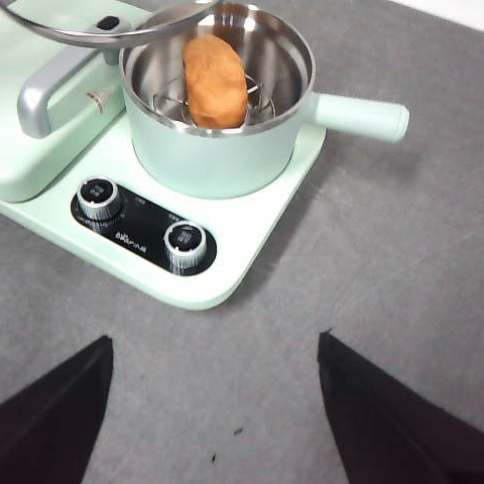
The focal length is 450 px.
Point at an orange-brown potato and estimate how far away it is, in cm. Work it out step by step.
Position in the image: (216, 82)
Edges: (186, 84), (245, 78)
Size in pixels = √((245 - 186)² + (84 - 78)²) = 59 px
True size ≈ 4.7 cm
Distance = focal length × true size / size in pixels = 450 × 4.7 / 59 = 35.8 cm
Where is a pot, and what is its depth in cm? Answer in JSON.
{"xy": [217, 151], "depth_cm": 34.5}
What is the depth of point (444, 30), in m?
0.625
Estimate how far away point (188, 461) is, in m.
0.343
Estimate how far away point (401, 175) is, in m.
0.492
